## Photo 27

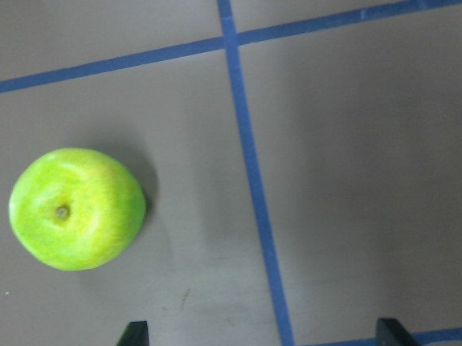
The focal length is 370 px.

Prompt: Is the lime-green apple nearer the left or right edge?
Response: left

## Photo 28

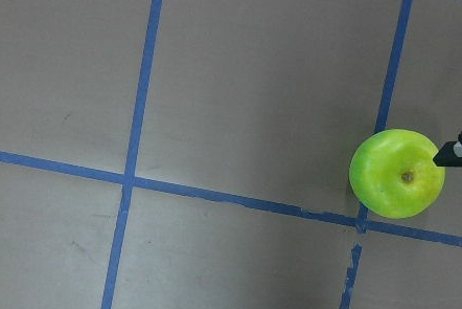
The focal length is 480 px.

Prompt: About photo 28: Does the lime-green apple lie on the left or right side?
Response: right

